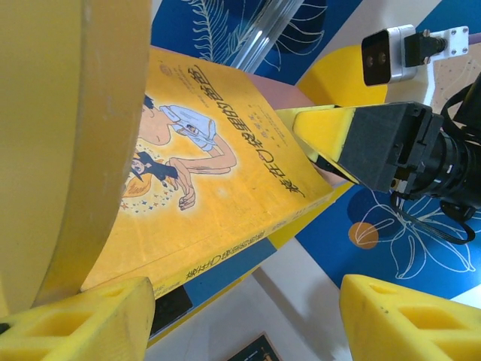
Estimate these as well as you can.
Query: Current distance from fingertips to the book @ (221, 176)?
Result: 8.2 centimeters
